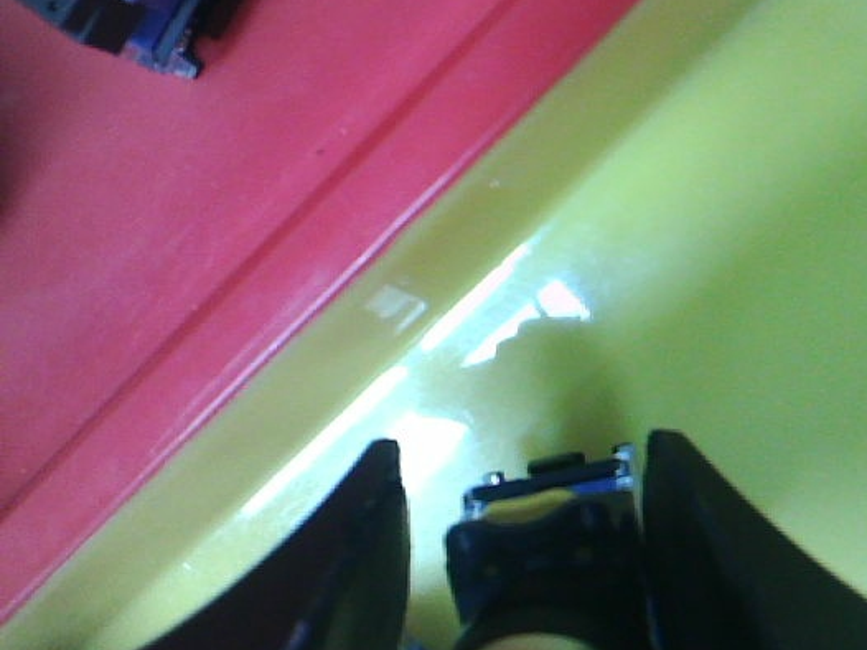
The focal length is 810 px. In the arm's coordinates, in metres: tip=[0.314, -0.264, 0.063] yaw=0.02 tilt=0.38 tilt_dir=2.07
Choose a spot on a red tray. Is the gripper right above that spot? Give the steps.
Red tray: at (185, 218)
Spot straight below the gripper: (543, 501)
Error right in the image: about -0.084 m
Error up in the image: about 0.045 m
Image right, in the arm's axes = (cos(yaw), sin(yaw)) = (cos(0.02), sin(0.02)) = (1.000, 0.020)
Image up, in the arm's axes = (-sin(yaw), cos(yaw)) = (-0.020, 1.000)
Move = error right * image right + error up * image up = -0.084 * (1.000, 0.020) + 0.045 * (-0.020, 1.000) = (-0.085, 0.043) m
Target = tip + move = (0.314, -0.264) + (-0.085, 0.043) = (0.229, -0.221) m
Distance to move = sqrt((-0.085)^2 + 0.043^2) = 0.095 m
Lined up (within 0.02 m)? 0.095 >= 0.02, so no
